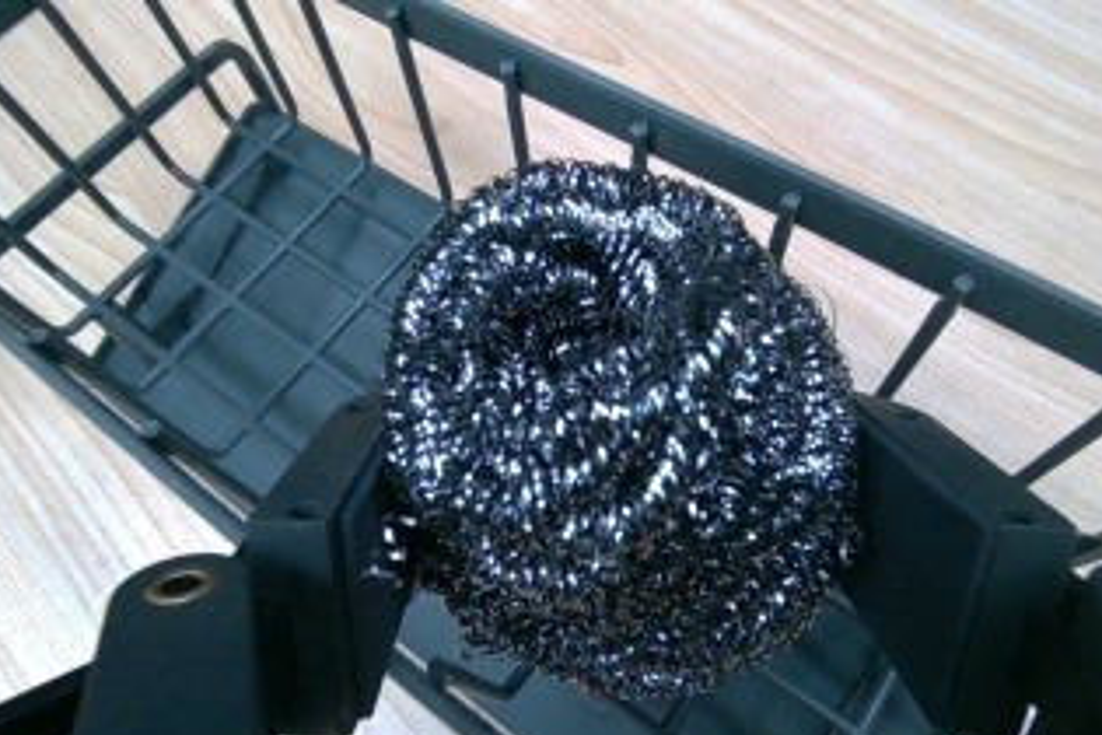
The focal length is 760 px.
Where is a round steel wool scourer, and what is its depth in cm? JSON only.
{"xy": [620, 421], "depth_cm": 7.4}
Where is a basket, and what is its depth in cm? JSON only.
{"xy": [204, 341], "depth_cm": 20.7}
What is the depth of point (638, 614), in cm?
7.8
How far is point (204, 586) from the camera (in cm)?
6.6
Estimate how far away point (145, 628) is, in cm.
6.1
